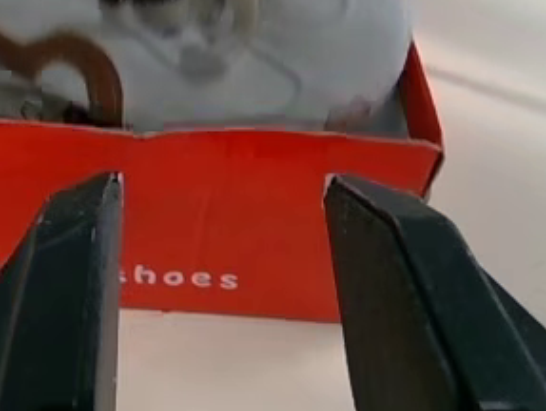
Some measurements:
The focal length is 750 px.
* **nearer the camera, point (174, 124) or point (541, 351):** Point (541, 351)
* **point (328, 35) z distance from camera:** 20.4 cm
* **estimated depth of point (18, 48):** 20.1 cm
* **point (293, 88) or point (438, 362) farther away:** Point (293, 88)
